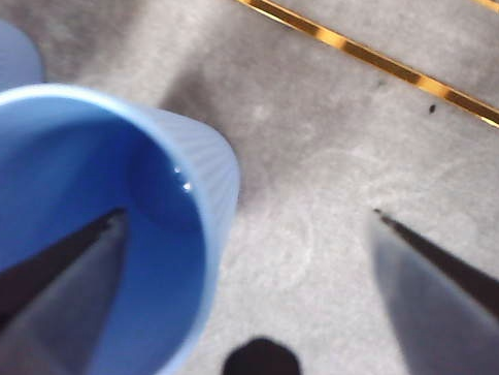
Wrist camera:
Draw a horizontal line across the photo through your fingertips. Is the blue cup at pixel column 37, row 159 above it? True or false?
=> True.
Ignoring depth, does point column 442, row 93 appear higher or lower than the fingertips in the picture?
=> Higher.
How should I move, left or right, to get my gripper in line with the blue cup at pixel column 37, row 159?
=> Left.
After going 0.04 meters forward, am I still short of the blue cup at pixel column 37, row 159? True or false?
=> False.
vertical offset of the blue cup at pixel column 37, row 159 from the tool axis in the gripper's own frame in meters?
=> 0.009 meters up.
